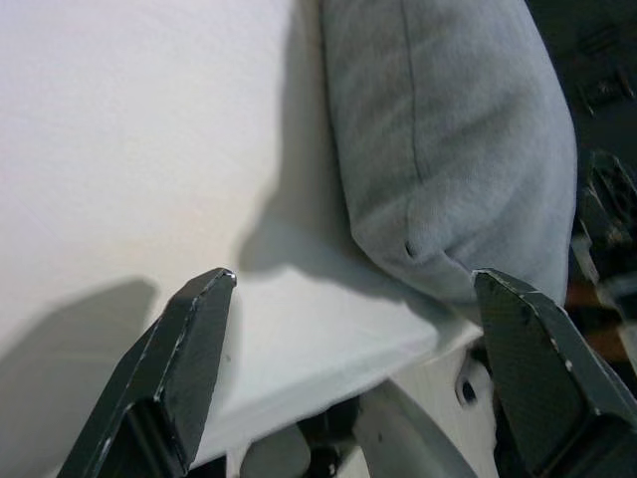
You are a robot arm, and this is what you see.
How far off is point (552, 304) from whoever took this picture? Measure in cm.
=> 8.6 cm
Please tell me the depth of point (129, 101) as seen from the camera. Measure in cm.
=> 14.0 cm
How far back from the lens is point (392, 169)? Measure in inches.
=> 7.0 in
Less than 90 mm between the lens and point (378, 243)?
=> No
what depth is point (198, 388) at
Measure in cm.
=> 8.2 cm
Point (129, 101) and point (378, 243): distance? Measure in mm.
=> 110 mm
